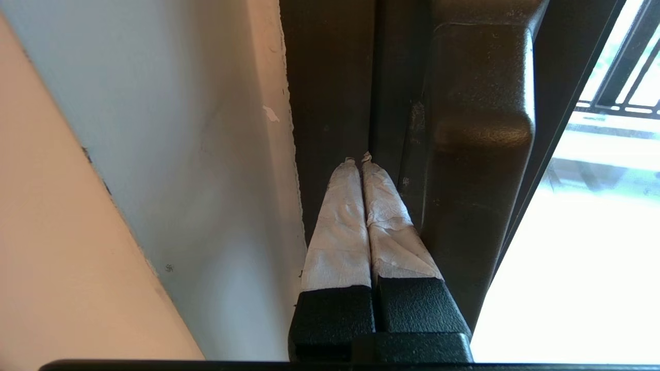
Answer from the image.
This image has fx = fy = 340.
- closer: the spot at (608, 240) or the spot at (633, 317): the spot at (633, 317)
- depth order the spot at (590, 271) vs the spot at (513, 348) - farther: the spot at (590, 271)
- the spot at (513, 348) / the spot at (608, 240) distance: 65 cm
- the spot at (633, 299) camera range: 113 cm
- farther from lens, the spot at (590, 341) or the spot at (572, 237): the spot at (572, 237)
